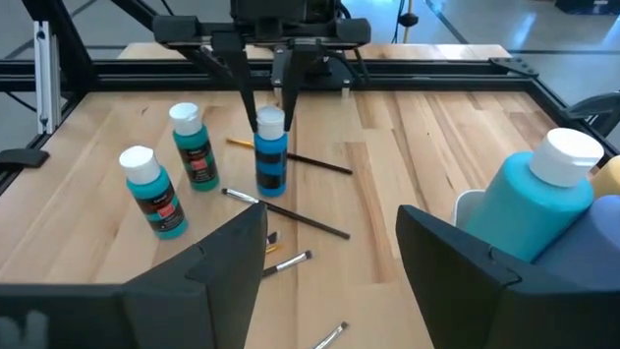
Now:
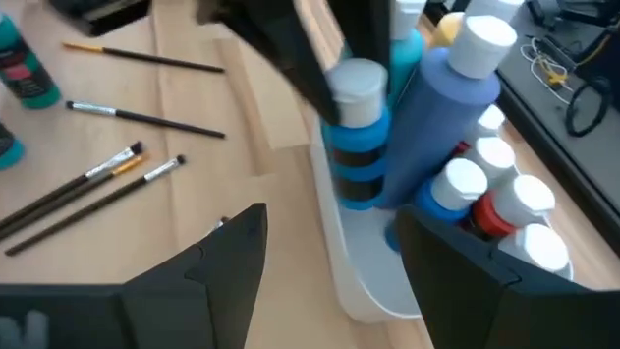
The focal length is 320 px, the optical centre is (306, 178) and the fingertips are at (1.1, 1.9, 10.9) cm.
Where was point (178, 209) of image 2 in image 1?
[301, 304]
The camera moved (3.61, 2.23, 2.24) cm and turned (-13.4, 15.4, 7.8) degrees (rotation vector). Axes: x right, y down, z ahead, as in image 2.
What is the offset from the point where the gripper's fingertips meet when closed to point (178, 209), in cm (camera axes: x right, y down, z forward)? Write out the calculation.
In image 1: (301, 304)
Lens distortion: small
Corrected for the turn = (301, 304) rotated by (13.4, -15.4, -7.8) degrees = (227, 231)
Disparity in x = 227 - 178 = 49 px
Pixels from centre = 227 - 306 = -79 px
Depth = (focal length × move right - pixels from centre × move ahead) / disparity = (320 × 3.61 - (-79) × 2.24) / 49 = (1155.2 - (-176.96)) / 49 = 1332.16 / 49 = 27.2 cm
Right of the camera = (x - centre x) × depth / focal length = (178 - 306) × 27.2 / 320 = -10.9 cm
Down from the camera = (y - centre y) × depth / focal length = (209 - 178) × 27.2 / 320 = 2.6 cm
Offset = (right, down, depth) - fingertips = (-10.9, 2.6, 27.2) - (1.1, 1.9, 10.9) = (-12.0, 0.7, 16.3) cm
Between the fingers? no
